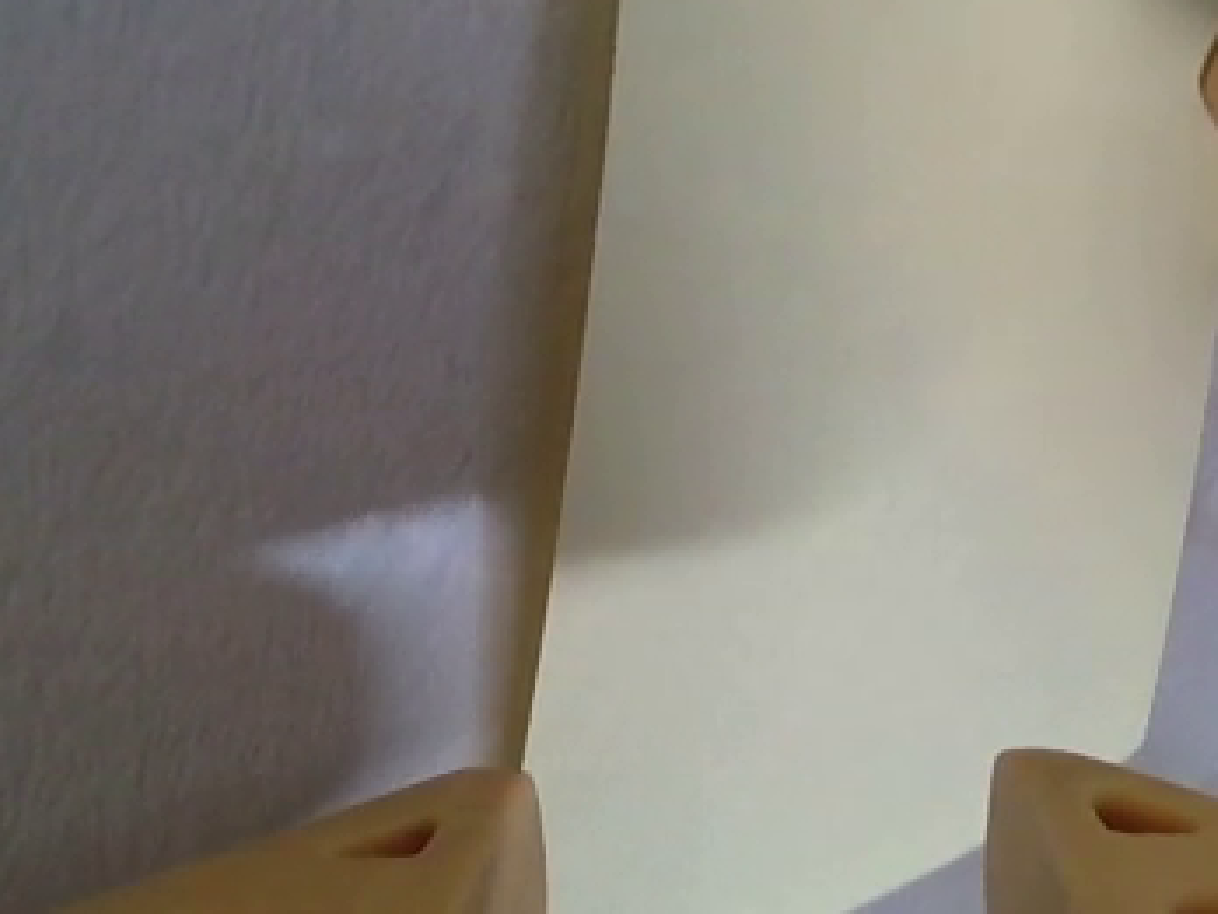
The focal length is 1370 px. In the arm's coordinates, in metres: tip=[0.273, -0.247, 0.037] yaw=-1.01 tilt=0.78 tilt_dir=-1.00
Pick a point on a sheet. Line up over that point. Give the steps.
Sheet: pixel (932, 187)
Spot straight below the gripper: (563, 667)
Offset right in the image ≈ 0.040 m
Offset up in the image ≈ 0.030 m
Image right, in the arm's axes = (cos(yaw), sin(yaw)) = (cos(-1.01), sin(-1.01)) = (0.532, -0.847)
Image up, in the arm's axes = (-sin(yaw), cos(yaw)) = (0.847, 0.532)
Move = offset right × image right + offset up × image up = 0.040 × (0.532, -0.847) + 0.030 × (0.847, 0.532) = (0.047, -0.018) m
New position = tip + move = (0.273, -0.247) + (0.047, -0.018) = (0.320, -0.265) m
Distance to move = √(0.047² + (-0.018)²) = 0.050 m
Lined up before moving (within 0.02 m)? 0.050 ≥ 0.02, so no
